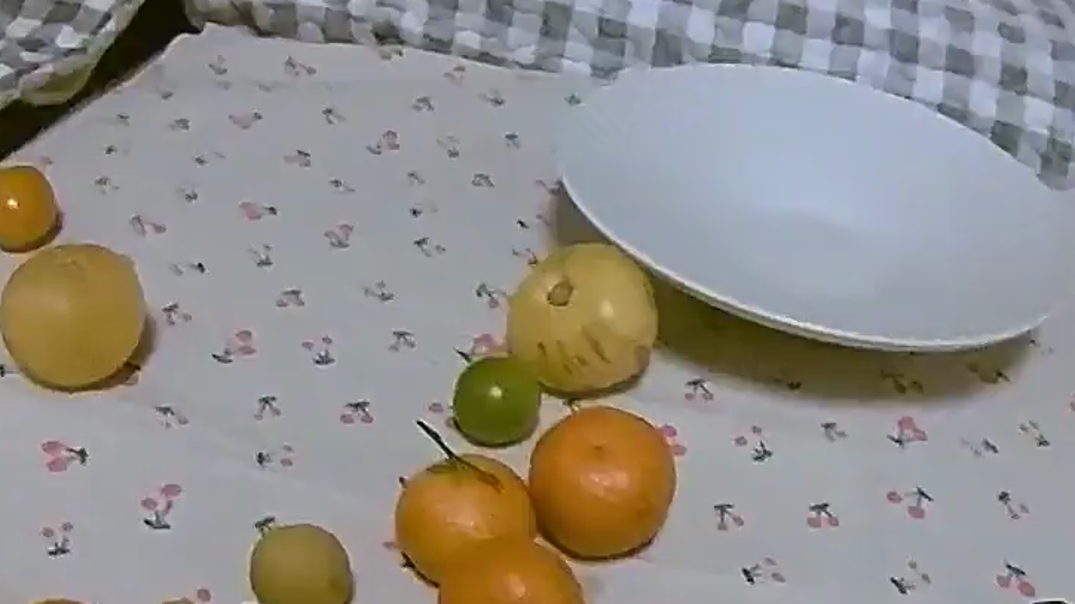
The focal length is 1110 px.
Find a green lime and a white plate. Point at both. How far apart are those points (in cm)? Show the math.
Green lime: pixel (493, 396), depth ~ 34.0 cm
White plate: pixel (808, 209), depth ~ 47.6 cm
Gap across the image ~ 14.0 cm
Depth gap = 47.6 - 34.0 = 13.6 cm
Straight-line distance = sqrt(gap across the image**2 + depth gap**2) = sqrt(14.0**2 + 13.6**2) = 19.5 cm
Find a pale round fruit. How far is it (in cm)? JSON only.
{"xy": [587, 324], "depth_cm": 35.2}
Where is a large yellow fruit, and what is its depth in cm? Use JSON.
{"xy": [72, 316], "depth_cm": 31.8}
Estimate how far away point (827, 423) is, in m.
0.377
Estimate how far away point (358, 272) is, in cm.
40.6
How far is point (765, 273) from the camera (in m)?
0.434
